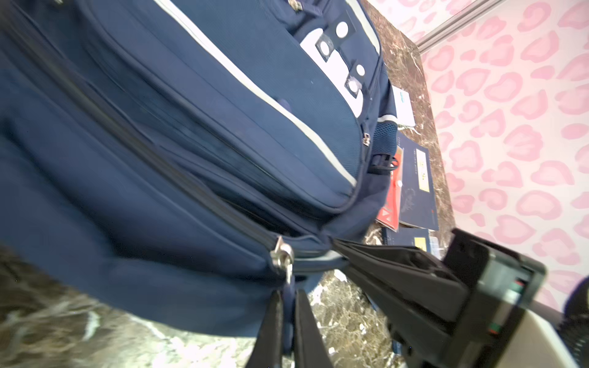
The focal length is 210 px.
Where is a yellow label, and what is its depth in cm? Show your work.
Position in the image: (420, 155)
Endpoints: (420, 150), (424, 190)
Span in the image = sqrt((424 - 420)^2 + (190 - 150)^2) = 40 px
Real span: about 9.4 cm
Depth = focal length * real span / span in the image = 210 * 9.4 / 40 = 49.4 cm
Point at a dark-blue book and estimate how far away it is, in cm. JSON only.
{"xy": [418, 215], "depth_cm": 42.7}
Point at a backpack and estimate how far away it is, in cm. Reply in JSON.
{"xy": [199, 124], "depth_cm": 12.1}
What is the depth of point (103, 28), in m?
0.100
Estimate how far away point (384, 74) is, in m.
0.299
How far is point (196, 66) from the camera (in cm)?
12.1
